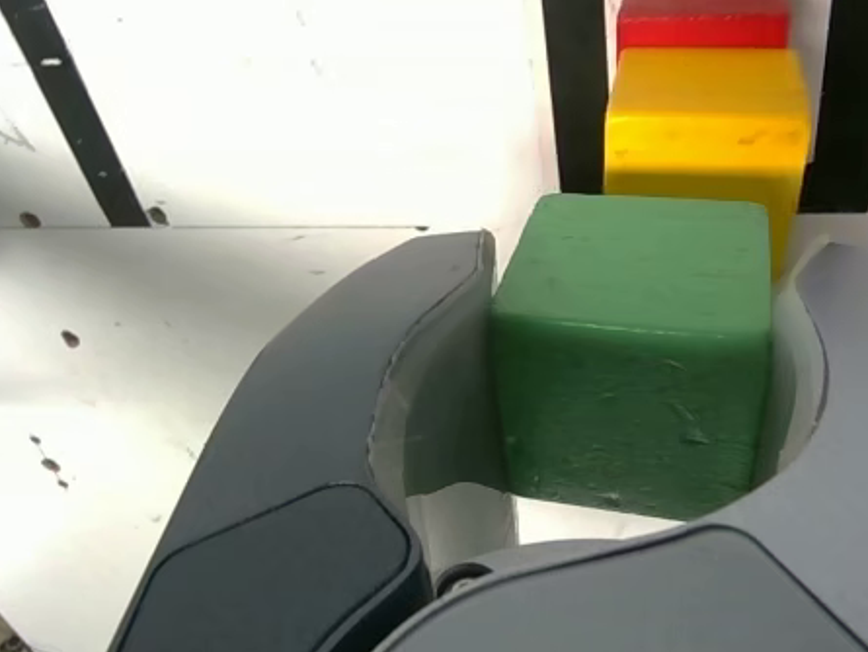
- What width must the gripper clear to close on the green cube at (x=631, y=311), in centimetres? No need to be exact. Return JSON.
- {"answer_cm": 4}
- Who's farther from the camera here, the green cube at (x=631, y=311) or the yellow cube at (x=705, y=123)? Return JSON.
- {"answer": "yellow cube"}
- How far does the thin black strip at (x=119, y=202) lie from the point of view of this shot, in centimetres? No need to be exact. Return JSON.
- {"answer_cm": 30}
